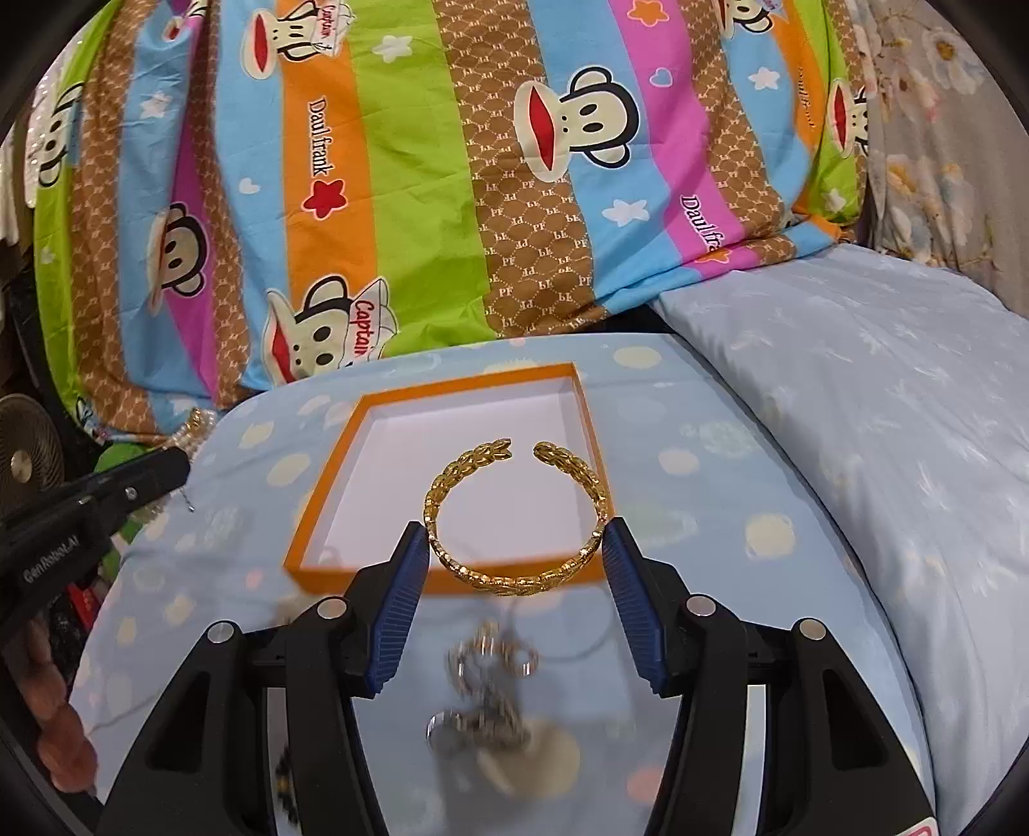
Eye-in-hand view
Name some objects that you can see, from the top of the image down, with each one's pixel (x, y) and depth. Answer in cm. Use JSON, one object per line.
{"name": "orange and white box", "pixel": [520, 514], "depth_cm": 26.8}
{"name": "silver jewelry", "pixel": [494, 721], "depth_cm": 15.9}

